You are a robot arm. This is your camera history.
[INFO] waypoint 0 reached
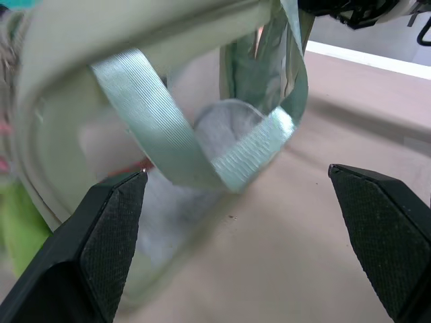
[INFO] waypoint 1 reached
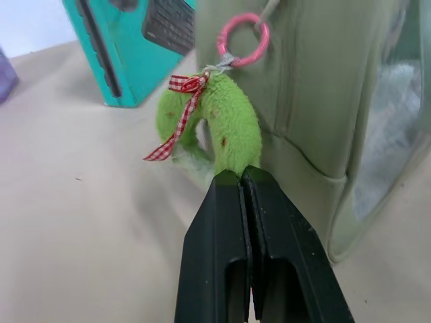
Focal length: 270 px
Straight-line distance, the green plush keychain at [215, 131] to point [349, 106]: five centimetres.
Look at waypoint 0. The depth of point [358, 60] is fifty-seven centimetres.
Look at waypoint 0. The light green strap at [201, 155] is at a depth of thirteen centimetres.
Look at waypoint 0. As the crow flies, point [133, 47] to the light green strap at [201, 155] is six centimetres.
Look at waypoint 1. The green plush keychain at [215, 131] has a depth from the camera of ten centimetres.
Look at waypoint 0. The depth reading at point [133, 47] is eleven centimetres.
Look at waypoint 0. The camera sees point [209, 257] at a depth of twenty centimetres.
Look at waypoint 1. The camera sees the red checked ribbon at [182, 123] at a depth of eleven centimetres.
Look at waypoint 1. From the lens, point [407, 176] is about twenty centimetres away.
